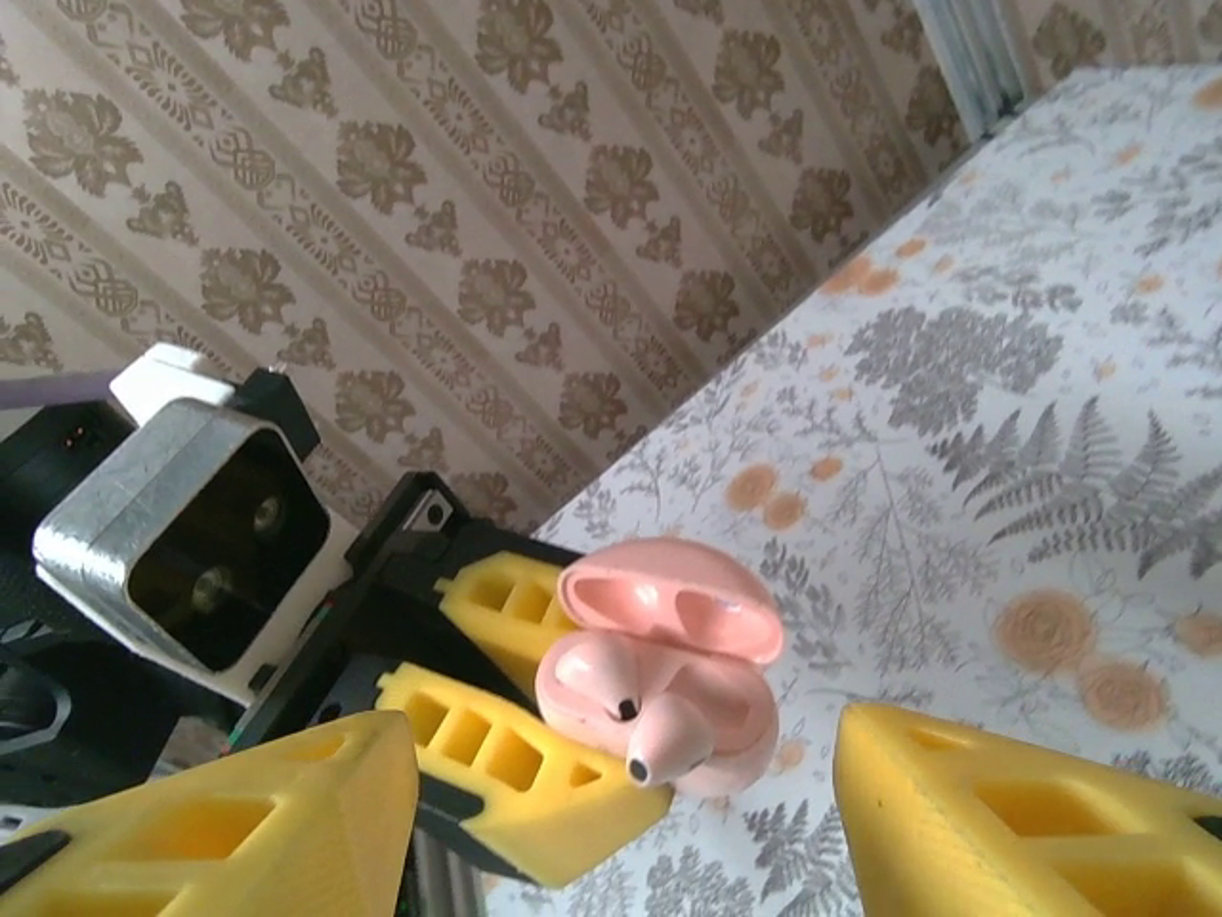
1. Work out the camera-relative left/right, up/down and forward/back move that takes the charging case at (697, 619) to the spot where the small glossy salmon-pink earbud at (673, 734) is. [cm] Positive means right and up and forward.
(-0.6, -1.7, -1.5)
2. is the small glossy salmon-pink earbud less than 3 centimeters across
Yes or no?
Yes
